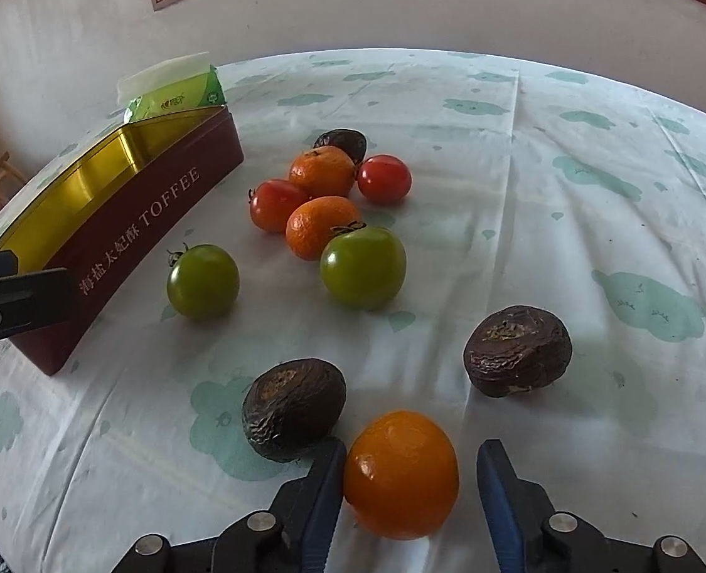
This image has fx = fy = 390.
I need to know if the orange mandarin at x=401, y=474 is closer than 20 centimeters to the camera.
yes
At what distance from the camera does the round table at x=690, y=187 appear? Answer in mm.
230
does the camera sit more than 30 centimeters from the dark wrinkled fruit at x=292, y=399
no
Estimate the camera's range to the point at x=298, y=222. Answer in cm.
18.3
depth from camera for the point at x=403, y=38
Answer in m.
0.724
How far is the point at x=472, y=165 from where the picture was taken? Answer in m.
0.258
